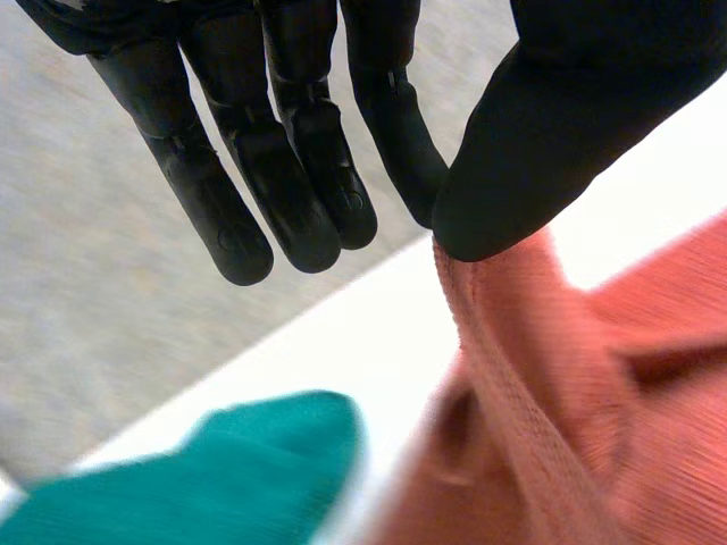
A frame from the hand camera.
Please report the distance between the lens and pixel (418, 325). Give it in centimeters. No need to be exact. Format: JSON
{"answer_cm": 38}

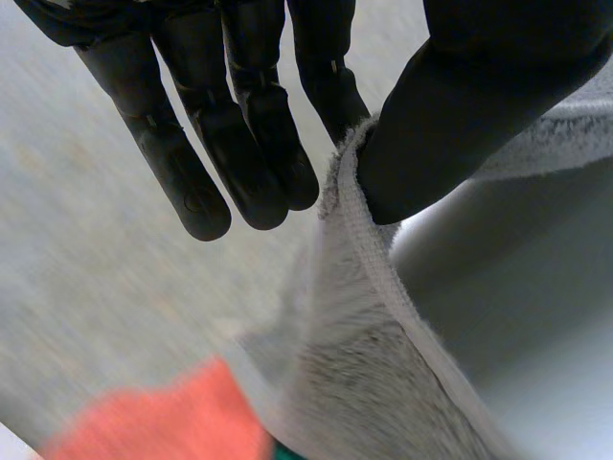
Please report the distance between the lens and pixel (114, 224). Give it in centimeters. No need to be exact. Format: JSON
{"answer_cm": 57}

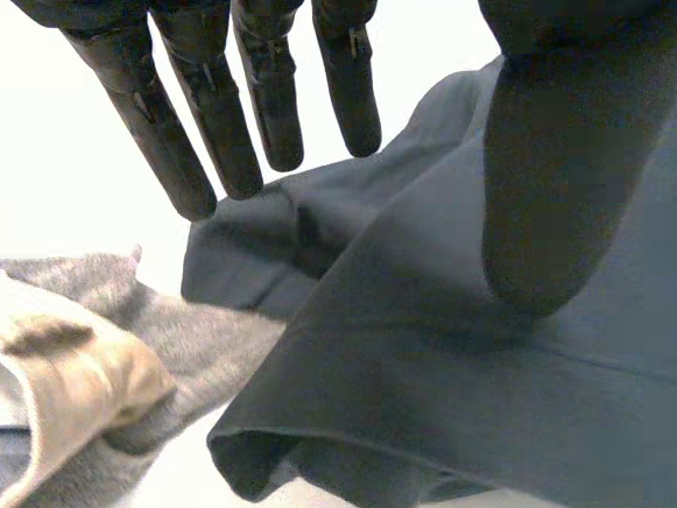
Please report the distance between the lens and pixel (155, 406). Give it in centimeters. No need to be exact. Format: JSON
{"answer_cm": 22}

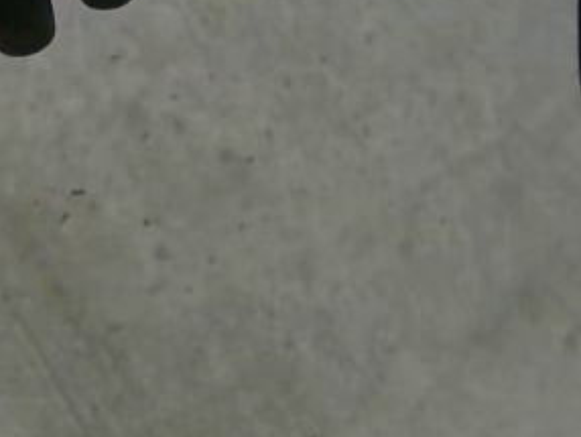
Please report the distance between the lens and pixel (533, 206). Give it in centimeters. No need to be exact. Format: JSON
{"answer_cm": 78}

